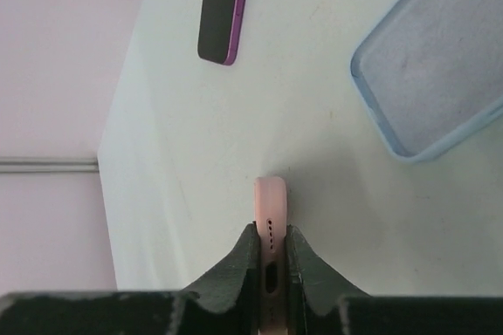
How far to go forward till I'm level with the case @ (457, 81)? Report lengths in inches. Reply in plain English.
Estimated 2.1 inches.
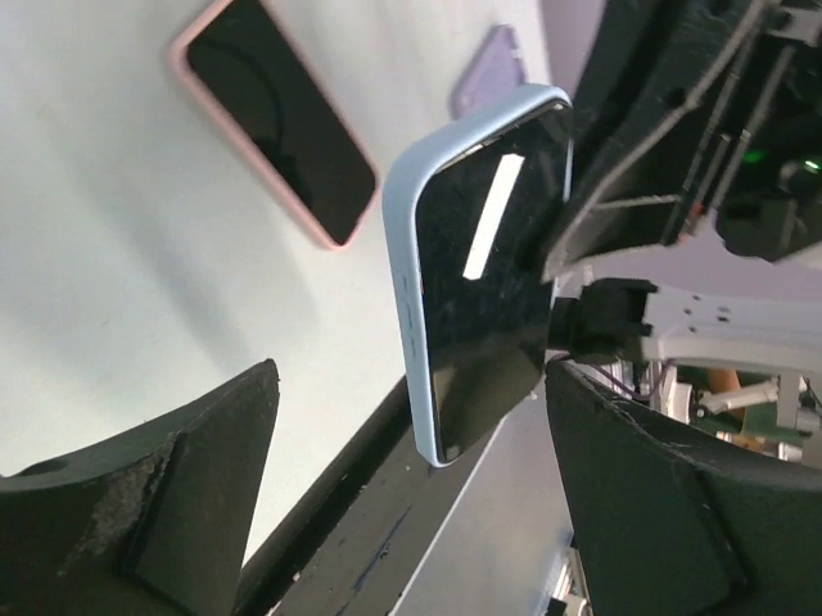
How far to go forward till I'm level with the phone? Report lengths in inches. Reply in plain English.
Estimated 1.6 inches.
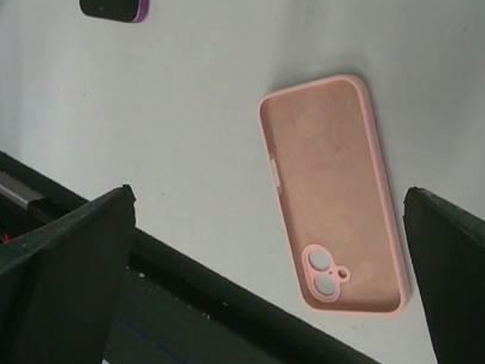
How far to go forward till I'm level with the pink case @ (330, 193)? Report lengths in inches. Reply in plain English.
Estimated 3.3 inches.
